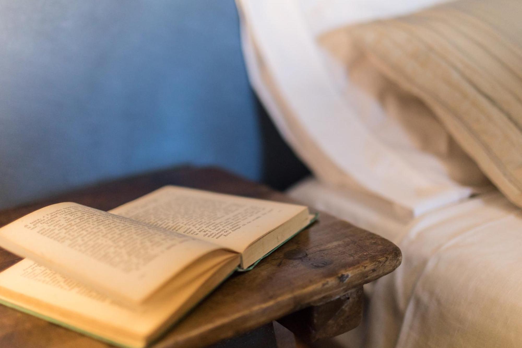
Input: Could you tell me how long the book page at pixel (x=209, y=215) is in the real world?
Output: About 8.3 inches
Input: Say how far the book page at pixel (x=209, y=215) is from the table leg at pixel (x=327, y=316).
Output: About 6.6 inches
